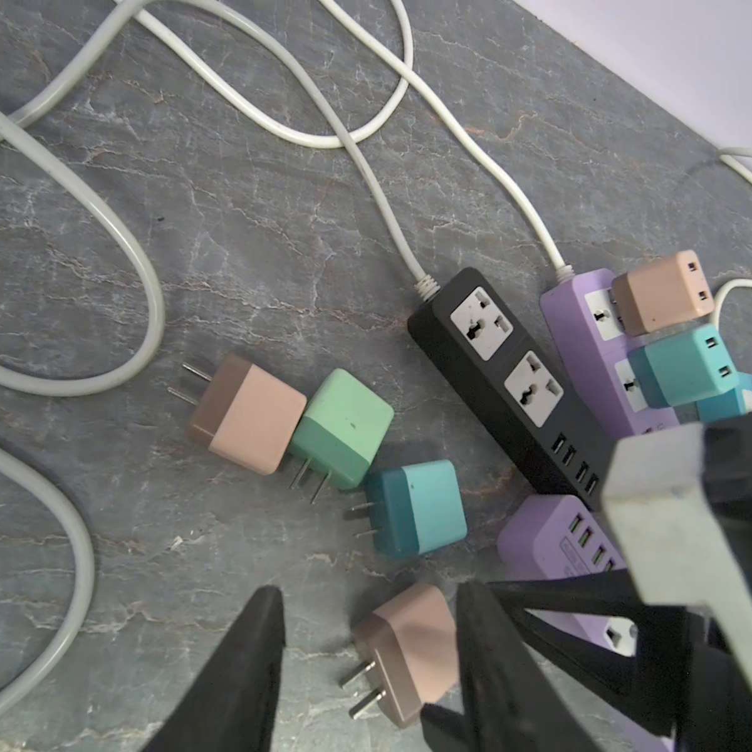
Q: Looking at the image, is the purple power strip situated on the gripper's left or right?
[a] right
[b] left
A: [a] right
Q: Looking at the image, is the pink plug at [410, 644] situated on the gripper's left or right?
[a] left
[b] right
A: [b] right
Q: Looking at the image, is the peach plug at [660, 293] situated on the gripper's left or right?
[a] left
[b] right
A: [b] right
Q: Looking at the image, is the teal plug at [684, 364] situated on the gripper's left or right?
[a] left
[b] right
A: [b] right
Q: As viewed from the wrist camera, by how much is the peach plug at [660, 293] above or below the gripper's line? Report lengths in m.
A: Up by 0.006 meters.
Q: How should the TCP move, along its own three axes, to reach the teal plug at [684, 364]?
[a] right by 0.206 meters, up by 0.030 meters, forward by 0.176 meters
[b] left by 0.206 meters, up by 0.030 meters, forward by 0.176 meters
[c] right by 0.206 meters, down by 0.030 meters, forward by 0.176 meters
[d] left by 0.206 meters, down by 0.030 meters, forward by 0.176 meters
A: [c] right by 0.206 meters, down by 0.030 meters, forward by 0.176 meters
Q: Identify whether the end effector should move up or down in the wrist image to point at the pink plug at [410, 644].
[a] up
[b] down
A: [b] down
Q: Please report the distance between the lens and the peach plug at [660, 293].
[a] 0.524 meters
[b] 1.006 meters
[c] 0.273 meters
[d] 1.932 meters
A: [c] 0.273 meters
